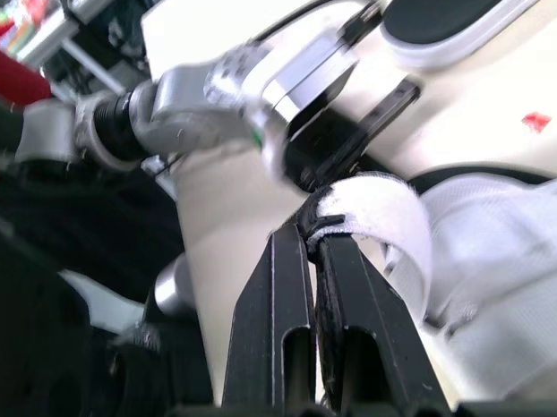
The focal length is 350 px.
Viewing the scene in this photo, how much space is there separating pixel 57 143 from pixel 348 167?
244 mm

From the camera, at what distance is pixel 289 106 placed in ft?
0.484

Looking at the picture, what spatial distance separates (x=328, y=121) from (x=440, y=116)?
104 mm

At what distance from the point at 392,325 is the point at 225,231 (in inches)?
9.99

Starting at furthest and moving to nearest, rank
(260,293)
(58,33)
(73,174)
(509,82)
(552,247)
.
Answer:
(58,33) → (73,174) → (509,82) → (552,247) → (260,293)

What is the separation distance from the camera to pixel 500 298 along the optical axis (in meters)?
0.142

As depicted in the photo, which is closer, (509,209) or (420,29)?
(509,209)

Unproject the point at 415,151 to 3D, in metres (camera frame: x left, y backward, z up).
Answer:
(-0.096, -0.241, 0.039)

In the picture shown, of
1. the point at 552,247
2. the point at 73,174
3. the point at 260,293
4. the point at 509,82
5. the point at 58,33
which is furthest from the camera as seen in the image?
the point at 58,33

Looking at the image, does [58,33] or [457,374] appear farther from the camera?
[58,33]

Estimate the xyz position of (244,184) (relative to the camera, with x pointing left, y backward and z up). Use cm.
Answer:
(3.1, -32.4, 2.2)

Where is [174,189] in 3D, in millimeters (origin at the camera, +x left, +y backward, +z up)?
(110, -371, 20)

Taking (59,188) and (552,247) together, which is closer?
(552,247)

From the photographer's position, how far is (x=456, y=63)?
25.9cm

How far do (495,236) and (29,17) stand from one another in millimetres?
1583

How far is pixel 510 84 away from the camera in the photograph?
231mm

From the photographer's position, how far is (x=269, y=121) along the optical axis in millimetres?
165

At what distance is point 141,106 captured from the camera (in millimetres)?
254

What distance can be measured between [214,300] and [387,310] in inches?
9.10

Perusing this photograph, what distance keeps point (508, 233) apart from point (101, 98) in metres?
0.293

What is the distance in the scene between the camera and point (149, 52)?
0.561 m

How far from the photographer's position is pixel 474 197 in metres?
0.161

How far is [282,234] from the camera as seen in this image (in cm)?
8.5
